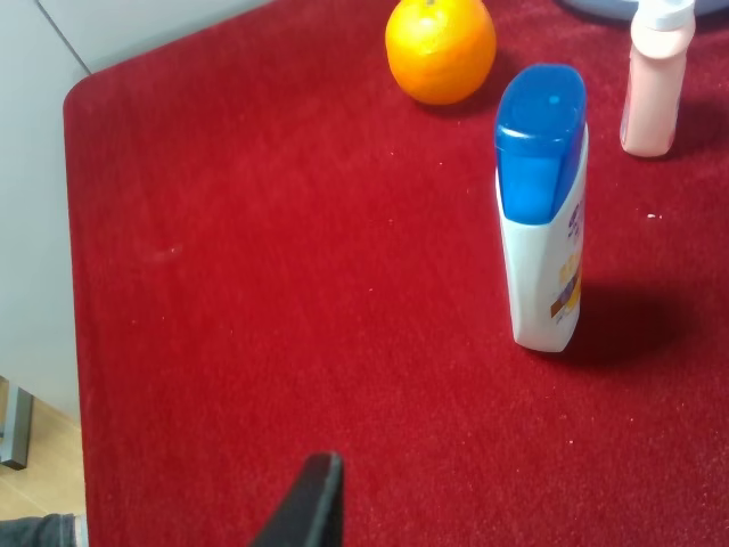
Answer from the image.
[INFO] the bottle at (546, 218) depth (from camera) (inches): 10.6
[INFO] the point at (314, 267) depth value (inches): 16.7
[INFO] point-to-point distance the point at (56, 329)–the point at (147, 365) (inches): 20.1
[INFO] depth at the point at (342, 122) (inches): 19.1
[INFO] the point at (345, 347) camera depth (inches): 15.3
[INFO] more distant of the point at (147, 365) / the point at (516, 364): point at (147, 365)
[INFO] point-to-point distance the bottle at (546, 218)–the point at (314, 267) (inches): 7.3
